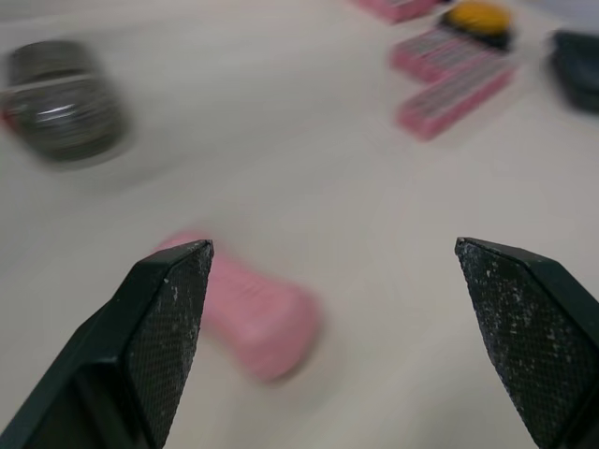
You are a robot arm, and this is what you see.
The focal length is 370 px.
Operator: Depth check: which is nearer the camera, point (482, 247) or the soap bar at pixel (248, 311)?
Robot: For point (482, 247) versus the soap bar at pixel (248, 311), closer to the camera is point (482, 247).
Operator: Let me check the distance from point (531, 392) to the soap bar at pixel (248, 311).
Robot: The distance of point (531, 392) from the soap bar at pixel (248, 311) is about 10.5 centimeters.
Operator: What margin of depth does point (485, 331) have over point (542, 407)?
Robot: How much farther point (485, 331) is than point (542, 407) from the camera: 2.2 centimeters.
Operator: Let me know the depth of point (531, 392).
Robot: The depth of point (531, 392) is 7.1 centimeters.
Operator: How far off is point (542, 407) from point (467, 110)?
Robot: The straight-line distance between point (467, 110) and point (542, 407) is 29.2 centimeters.
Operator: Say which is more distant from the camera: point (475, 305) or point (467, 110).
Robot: When point (475, 305) and point (467, 110) are compared by camera distance, the farther is point (467, 110).
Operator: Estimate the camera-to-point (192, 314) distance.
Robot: Point (192, 314) sits 8.6 centimeters from the camera.
